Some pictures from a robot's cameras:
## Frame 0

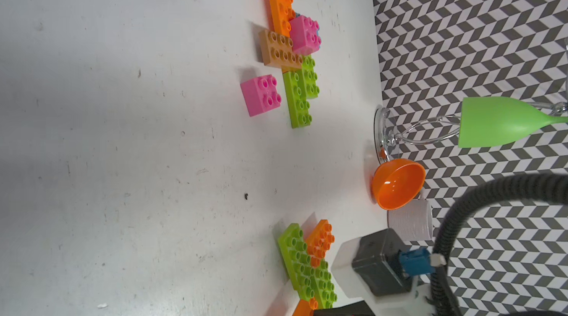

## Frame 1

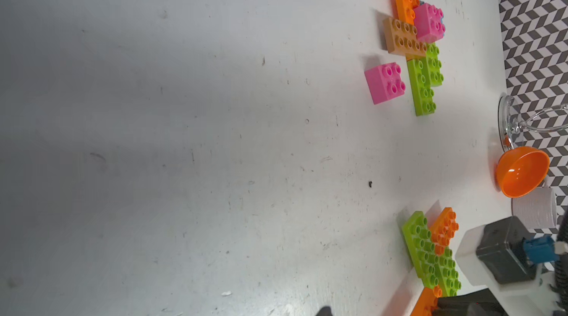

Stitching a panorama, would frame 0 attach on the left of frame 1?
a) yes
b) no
b)

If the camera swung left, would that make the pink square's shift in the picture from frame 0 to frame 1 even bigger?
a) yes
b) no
a)

